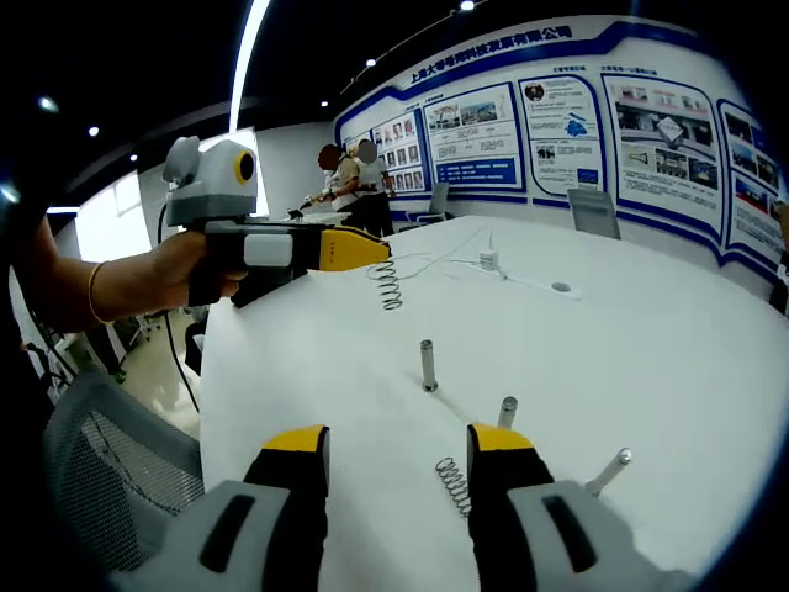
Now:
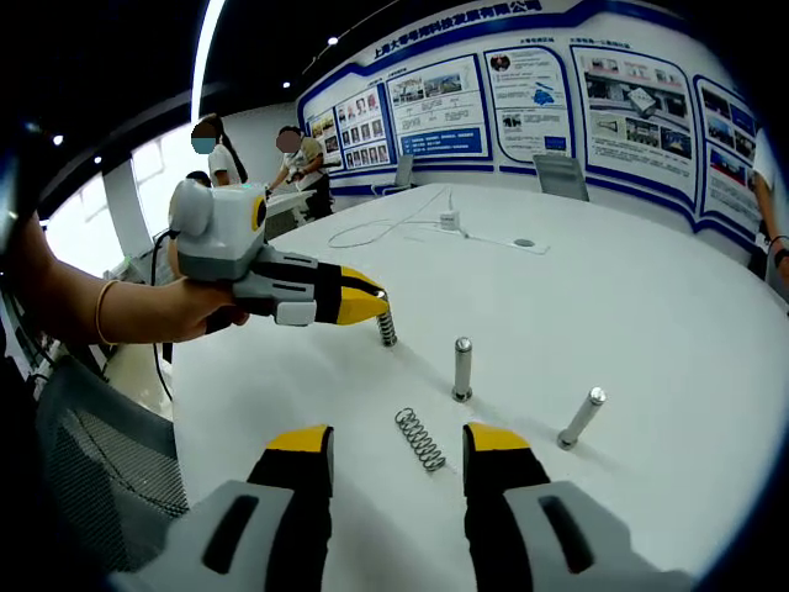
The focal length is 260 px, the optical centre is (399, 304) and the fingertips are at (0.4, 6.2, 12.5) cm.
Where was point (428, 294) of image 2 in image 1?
[469, 339]
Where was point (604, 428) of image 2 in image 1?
[630, 485]
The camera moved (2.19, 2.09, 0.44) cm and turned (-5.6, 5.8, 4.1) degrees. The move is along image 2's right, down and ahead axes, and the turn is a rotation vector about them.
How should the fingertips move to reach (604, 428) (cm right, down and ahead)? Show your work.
In image 1: (630, 485)
Lens distortion: too large to triangulate
Depth by eye ~ 13.8 cm
Right of the camera ~ 16.1 cm
Down from the camera ~ 9.7 cm
From the fingertips = (right, down, depth) - fingertips = (16.1, 9.7, 13.8) - (0.4, 6.2, 12.5) = (15.7, 3.5, 1.3) cm
Between the fingers? no
